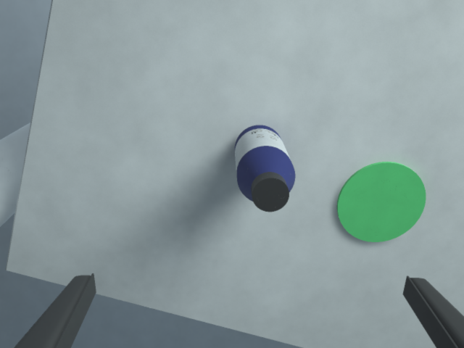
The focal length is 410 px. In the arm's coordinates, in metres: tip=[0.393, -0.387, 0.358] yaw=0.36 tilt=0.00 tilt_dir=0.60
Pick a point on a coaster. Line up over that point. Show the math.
Coaster: at (381, 201)
Going straight down, the gripper lands at: (232, 99)
Error right in the image ~ 0.170 m
Error up in the image ~ -0.112 m
Image right, in the arm's axes = (cos(yaw), sin(yaw)) = (cos(0.36), sin(0.36)) = (0.936, 0.352)
Image up, in the arm's axes = (-sin(yaw), cos(yaw)) = (-0.352, 0.936)
Move = error right * image right + error up * image up = 0.170 * (0.936, 0.352) + (-0.112) * (-0.352, 0.936) = (0.199, -0.045) m
New position = tip + move = (0.393, -0.387) + (0.199, -0.045) = (0.592, -0.432) m
Distance to move = sqrt(0.199**2 + (-0.045)**2) = 0.204 m
Lined up to begin with (within 0.02 m)? 0.204 >= 0.02, so no
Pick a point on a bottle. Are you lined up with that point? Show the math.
Bottle: at (264, 167)
Going straight down, the gripper lands at: (232, 99)
Error right in the image ~ 0.025 m
Error up in the image ~ -0.036 m
Image right, in the arm's axes = (cos(yaw), sin(yaw)) = (cos(0.36), sin(0.36)) = (0.936, 0.352)
Image up, in the arm's axes = (-sin(yaw), cos(yaw)) = (-0.352, 0.936)
Move = error right * image right + error up * image up = 0.025 * (0.936, 0.352) + (-0.036) * (-0.352, 0.936) = (0.036, -0.025) m
New position = tip + move = (0.393, -0.387) + (0.036, -0.025) = (0.429, -0.412) m
Distance to move = sqrt(0.036**2 + (-0.025)**2) = 0.044 m
Lined up (within 0.02 m)? 0.044 >= 0.02, so no
